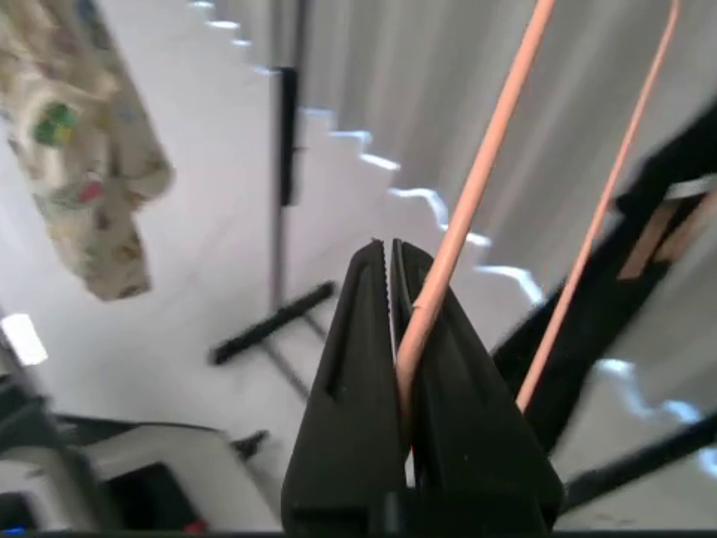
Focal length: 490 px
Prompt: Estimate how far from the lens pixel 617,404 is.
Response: 1.3 m

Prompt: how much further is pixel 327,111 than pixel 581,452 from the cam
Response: 0.6 m

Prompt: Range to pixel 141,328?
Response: 1.3 m

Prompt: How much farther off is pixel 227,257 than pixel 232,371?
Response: 0.2 m

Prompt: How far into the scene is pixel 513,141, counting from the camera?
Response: 1.2 m

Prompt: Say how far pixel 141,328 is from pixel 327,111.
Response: 1.1 m

